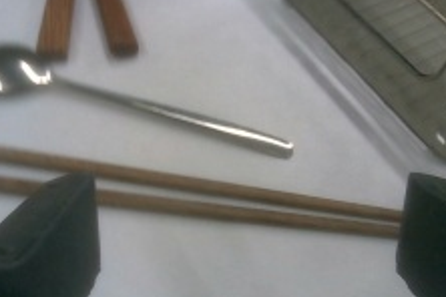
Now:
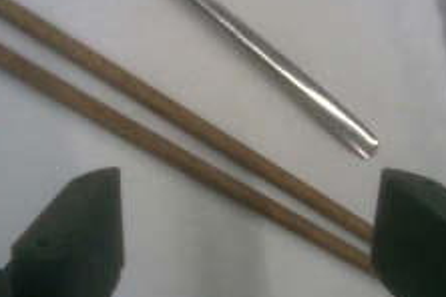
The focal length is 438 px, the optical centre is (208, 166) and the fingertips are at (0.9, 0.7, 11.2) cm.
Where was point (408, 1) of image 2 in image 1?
[269, 55]
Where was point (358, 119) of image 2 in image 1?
[271, 135]
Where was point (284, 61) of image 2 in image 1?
[203, 117]
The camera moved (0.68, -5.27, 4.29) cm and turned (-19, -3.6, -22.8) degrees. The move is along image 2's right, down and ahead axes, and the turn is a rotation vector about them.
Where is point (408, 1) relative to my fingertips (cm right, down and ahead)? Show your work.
Match in image 1: (269, 55)
Lens distortion: small
Corrected for the turn = (269, 55) rotated by (19, 3.6, 22.8) degrees = (384, -73)
Shift in y = -73 - 1 = -74 px
Pixels from centre = -73 - 166 = -239 px
Depth = (focal length * move down - pixels from centre * move ahead) / shift = (438 * (-5.27) - (-239) * 4.29) / (-74) = (-2308.26 - (-1025.31)) / (-74) = -1282.95 / (-74) = 17.3 cm
Right of the camera = (x - centre x) * depth / focal length = (408 - 208) * 17.3 / 438 = 7.9 cm
Down from the camera = (y - centre y) * depth / focal length = (1 - 166) * 17.3 / 438 = -6.5 cm
Offset = (right, down, depth) - fingertips = (7.9, -6.5, 17.3) - (0.9, 0.7, 11.2) = (7.0, -7.2, 6.1) cm
Would closing now pinch that exact spot? no
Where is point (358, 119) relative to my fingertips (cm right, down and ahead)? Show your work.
Match in image 1: (271, 135)
Lens distortion: small
Corrected for the turn = (271, 135) rotated by (19, 3.6, 22.8) degrees = (343, 19)
Shift in y = 19 - 119 = -100 px
Pixels from centre = 19 - 166 = -147 px
Depth = (focal length * move down - pixels from centre * move ahead) / shift = (438 * (-5.27) - (-147) * 4.29) / (-100) = (-2308.26 - (-630.63)) / (-100) = -1677.63 / (-100) = 16.8 cm
Right of the camera = (x - centre x) * depth / focal length = (358 - 208) * 16.8 / 438 = 5.8 cm
Down from the camera = (y - centre y) * depth / focal length = (119 - 166) * 16.8 / 438 = -1.8 cm
Offset = (right, down, depth) - fingertips = (5.8, -1.8, 16.8) - (0.9, 0.7, 11.2) = (4.9, -2.5, 5.6) cm
Would closing now pinch that exact spot? no
